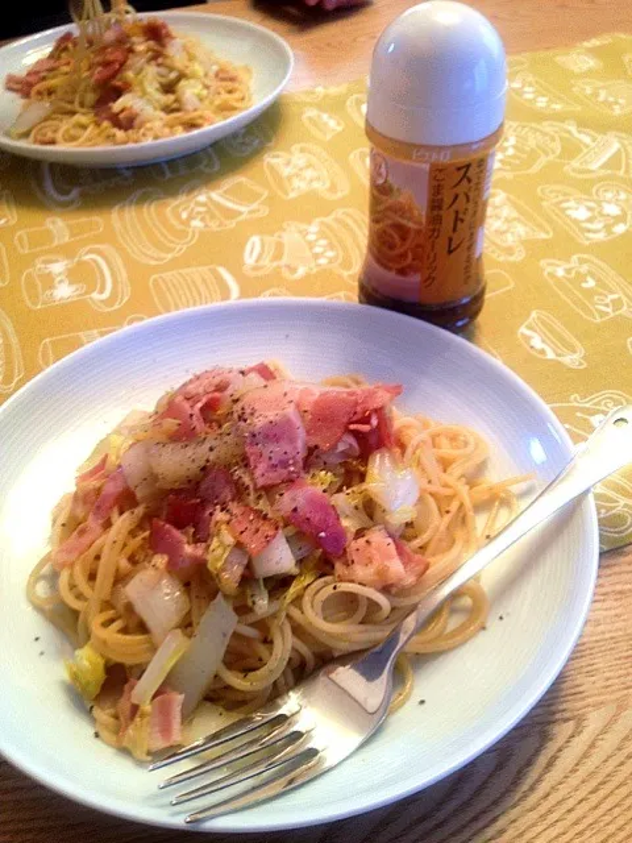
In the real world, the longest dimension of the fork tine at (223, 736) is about 5.4 centimetres.
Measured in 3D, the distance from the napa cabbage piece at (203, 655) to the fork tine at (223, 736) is 3.3 centimetres.
